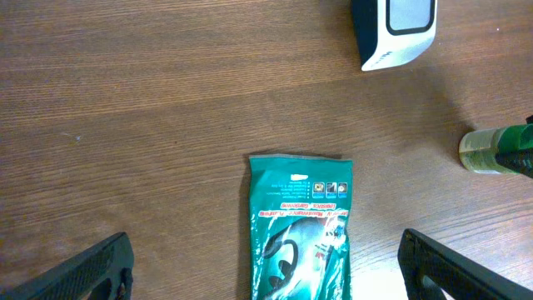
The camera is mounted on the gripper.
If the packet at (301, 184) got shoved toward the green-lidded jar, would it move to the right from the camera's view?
Yes.
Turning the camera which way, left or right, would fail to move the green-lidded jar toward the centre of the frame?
Left.
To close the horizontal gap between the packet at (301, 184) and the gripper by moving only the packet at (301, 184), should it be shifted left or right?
Left.
